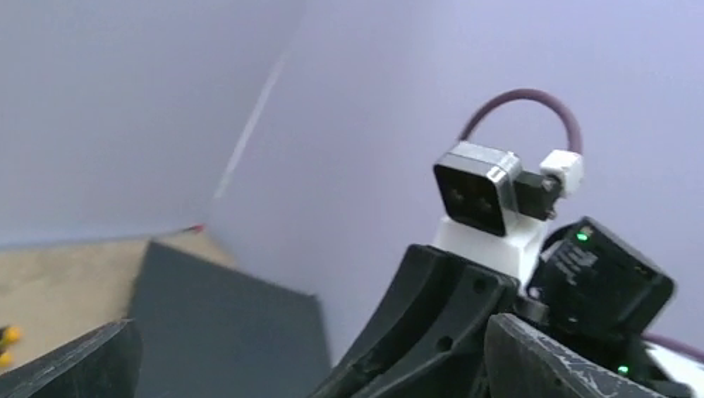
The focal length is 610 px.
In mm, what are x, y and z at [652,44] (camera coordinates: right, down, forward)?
(363, -186, 742)

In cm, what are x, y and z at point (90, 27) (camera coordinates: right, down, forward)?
(-31.6, -20.7, 73.5)

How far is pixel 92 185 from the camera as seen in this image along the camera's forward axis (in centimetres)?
87.6

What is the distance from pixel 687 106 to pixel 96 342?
0.767 meters

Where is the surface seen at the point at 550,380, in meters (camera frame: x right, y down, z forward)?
(0.033, 0.030, 0.100)

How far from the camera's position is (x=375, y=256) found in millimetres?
948

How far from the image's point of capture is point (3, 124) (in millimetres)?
717

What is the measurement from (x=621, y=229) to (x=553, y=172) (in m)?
0.521

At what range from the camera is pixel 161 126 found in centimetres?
91.5

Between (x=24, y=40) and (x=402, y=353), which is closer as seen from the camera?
(x=402, y=353)

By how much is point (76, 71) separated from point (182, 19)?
0.531 ft

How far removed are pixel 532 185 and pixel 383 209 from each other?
64.5 centimetres

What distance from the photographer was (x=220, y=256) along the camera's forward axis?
1069 millimetres

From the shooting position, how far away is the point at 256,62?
39.12 inches

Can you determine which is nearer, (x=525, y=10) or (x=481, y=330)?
(x=481, y=330)

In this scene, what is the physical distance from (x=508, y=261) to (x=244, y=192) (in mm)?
826

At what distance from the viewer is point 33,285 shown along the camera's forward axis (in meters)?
0.751

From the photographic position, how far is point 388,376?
0.274m

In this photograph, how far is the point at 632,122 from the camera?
2.478 feet

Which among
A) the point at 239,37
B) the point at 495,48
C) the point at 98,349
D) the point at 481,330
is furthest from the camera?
the point at 239,37

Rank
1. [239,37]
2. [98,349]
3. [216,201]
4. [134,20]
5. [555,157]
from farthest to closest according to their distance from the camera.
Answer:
1. [216,201]
2. [239,37]
3. [134,20]
4. [555,157]
5. [98,349]

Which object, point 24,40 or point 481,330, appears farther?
point 24,40

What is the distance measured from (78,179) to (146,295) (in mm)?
206
